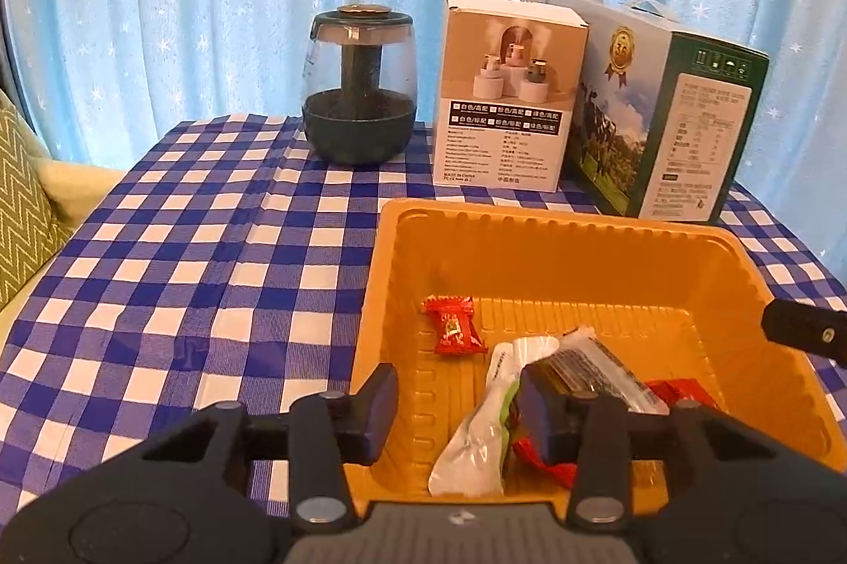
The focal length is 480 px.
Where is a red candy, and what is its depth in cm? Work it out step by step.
Location: (451, 326)
Endpoints: (435, 330), (473, 320)
Size in the image = √((473 - 435)² + (330 - 320)²) = 39 px
True size ≈ 2.6 cm
Depth = focal length × true size / size in the image = 480 × 2.6 / 39 = 32.0 cm
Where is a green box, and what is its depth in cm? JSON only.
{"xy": [665, 109], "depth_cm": 36.9}
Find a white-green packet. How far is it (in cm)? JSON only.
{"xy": [480, 421], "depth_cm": 24.0}
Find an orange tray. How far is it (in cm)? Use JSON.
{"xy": [733, 301], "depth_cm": 31.0}
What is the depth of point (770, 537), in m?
0.046
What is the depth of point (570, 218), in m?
0.323
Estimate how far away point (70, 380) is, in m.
0.232
